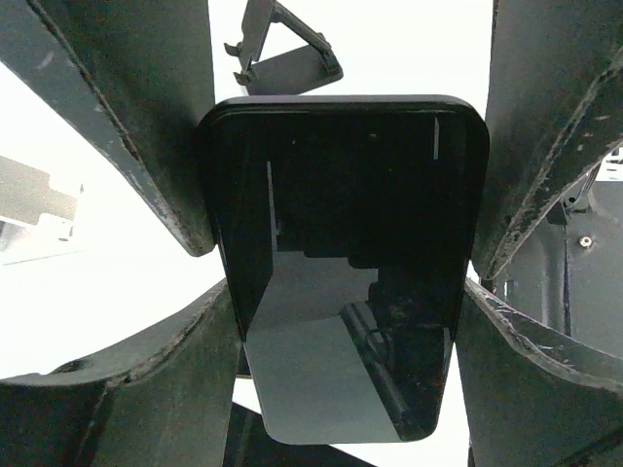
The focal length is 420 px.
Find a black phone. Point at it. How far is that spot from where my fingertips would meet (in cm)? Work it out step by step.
Where the fingertips would meet: at (353, 284), depth ≈ 14.9 cm
Black phone: at (341, 177), depth ≈ 10.5 cm
Ahead = object depth − fingertip depth = 10.5 − 14.9 = -4.4 cm
Right of the fingertips ≈ -0.2 cm
Down from the fingertips ≈ -3.2 cm
Total distance = √(ahead² + right² + down²) = √((-4.4)² + (-0.2)² + (-3.2)²) = 5.4 cm
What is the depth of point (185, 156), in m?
0.097
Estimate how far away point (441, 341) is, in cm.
8.8
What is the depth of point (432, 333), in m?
0.093
